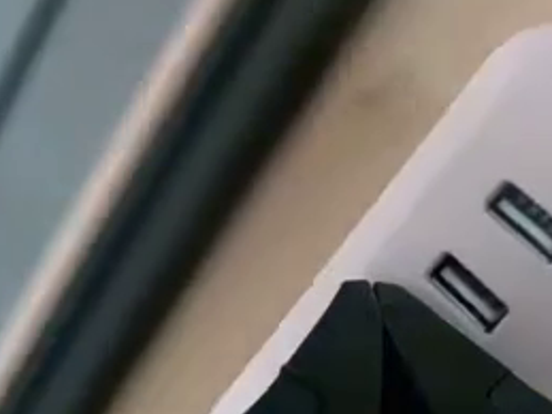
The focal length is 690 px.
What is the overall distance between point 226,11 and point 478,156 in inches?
2.29

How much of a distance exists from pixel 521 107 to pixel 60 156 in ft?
3.417

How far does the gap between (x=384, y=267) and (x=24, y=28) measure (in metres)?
1.120

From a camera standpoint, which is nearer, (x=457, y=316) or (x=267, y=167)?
(x=457, y=316)

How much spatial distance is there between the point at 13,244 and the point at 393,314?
1.118m

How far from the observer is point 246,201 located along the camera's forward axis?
134mm

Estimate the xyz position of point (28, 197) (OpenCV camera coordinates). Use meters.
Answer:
(-0.385, -0.016, 1.104)

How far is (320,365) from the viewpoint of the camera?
0.075m

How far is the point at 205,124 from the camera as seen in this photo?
135mm

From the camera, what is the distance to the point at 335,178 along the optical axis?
0.123 meters

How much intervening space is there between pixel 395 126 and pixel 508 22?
0.025 metres

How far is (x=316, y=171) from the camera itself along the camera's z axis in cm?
12.6

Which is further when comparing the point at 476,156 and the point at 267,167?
the point at 267,167

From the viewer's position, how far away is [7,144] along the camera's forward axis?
44.27 inches

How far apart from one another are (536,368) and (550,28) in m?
0.048

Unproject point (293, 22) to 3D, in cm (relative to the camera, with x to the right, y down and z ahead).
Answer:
(0.3, -3.4, 12.6)

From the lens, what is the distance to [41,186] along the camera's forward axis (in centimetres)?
109.1

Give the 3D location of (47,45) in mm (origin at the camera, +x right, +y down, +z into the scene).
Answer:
(-348, -248, 1078)

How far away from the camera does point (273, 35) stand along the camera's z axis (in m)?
0.128

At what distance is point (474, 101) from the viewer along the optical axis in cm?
9.8
